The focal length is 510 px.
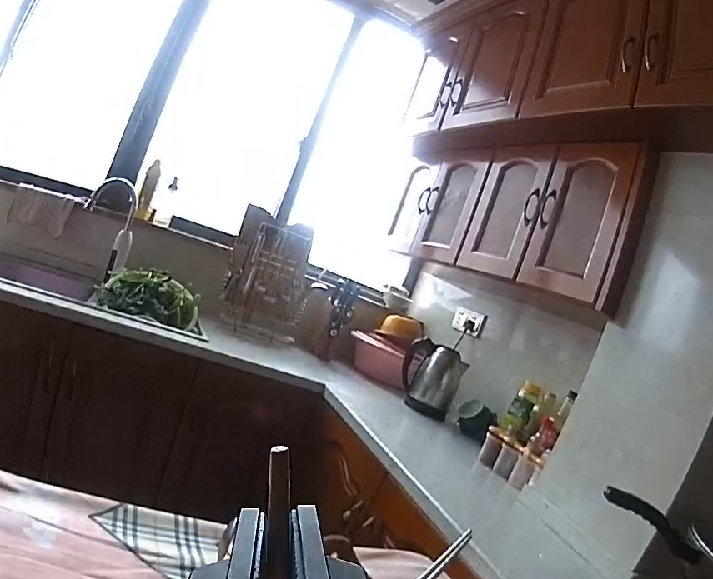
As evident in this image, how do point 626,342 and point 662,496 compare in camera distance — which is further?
point 626,342

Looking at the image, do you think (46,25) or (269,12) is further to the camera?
(269,12)

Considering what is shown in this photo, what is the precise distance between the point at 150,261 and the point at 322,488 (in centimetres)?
100.4

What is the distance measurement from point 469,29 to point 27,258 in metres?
1.774

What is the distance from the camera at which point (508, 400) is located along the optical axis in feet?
4.995

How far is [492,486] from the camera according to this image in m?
1.086

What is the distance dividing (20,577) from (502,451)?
1.120 meters

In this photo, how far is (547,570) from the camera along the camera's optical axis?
28.55 inches

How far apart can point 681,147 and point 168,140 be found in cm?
173.5

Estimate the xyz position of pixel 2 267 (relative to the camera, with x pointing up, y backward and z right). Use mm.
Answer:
(120, -1355, -1101)

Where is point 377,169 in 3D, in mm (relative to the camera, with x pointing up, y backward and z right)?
(529, -2230, 101)

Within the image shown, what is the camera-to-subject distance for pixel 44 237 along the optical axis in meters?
1.548

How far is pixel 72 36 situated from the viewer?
167.9cm

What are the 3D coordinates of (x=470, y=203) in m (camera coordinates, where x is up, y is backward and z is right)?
(0.280, -1.604, 0.365)

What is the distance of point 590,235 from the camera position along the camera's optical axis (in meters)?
1.119

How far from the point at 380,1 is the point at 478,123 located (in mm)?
931

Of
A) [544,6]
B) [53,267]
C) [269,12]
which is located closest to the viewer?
[544,6]

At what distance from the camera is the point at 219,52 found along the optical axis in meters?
1.918

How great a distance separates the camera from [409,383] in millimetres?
1638

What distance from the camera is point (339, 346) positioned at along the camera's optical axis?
189.2 cm

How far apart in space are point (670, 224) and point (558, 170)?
378 mm

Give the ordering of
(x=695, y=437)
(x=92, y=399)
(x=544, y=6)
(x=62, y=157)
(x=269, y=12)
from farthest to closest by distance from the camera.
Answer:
1. (x=269, y=12)
2. (x=62, y=157)
3. (x=544, y=6)
4. (x=92, y=399)
5. (x=695, y=437)

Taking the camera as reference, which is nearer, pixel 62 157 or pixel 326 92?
pixel 62 157
